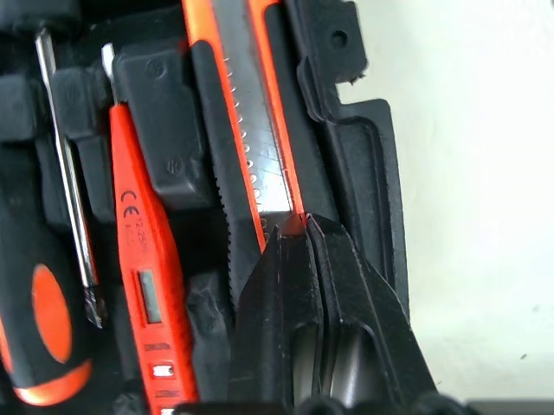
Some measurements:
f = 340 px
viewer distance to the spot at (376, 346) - 5.6 cm
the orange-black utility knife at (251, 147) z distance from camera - 9.8 cm
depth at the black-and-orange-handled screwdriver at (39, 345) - 9.6 cm
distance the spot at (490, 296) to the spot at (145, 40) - 13.5 cm
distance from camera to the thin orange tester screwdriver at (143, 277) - 9.6 cm
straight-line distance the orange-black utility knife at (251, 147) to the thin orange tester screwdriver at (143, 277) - 4.7 cm
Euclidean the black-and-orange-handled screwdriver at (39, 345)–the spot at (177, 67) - 8.8 cm
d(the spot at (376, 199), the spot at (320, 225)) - 1.9 cm
